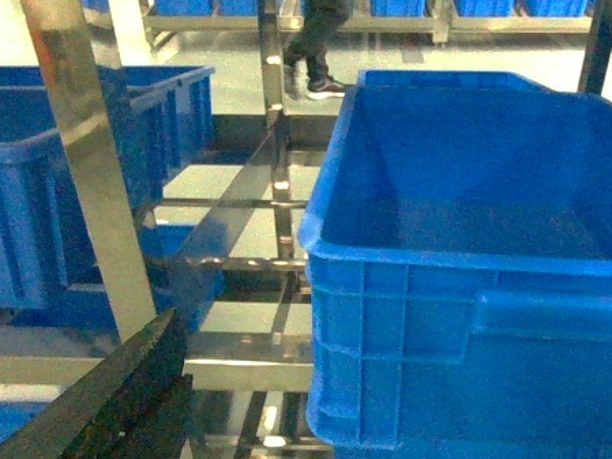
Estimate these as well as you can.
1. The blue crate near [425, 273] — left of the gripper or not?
nope
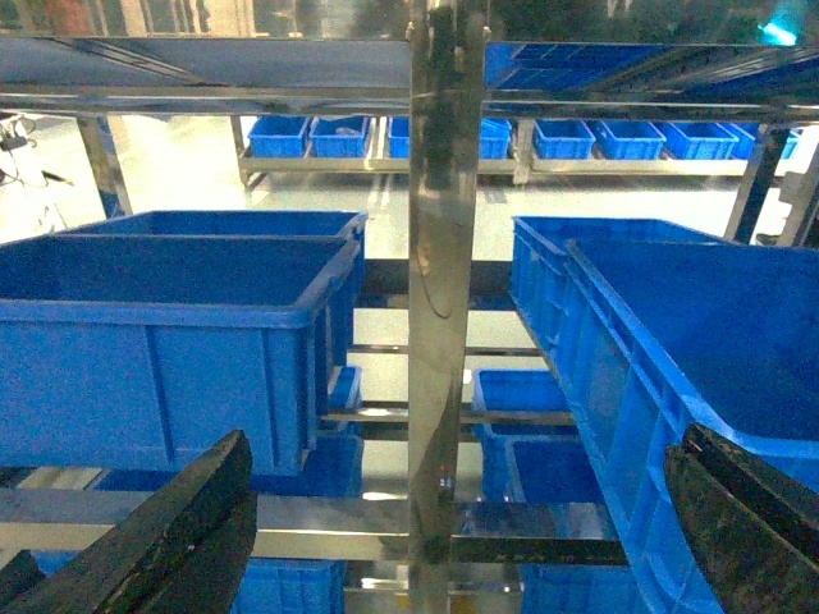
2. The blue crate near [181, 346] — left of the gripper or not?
yep
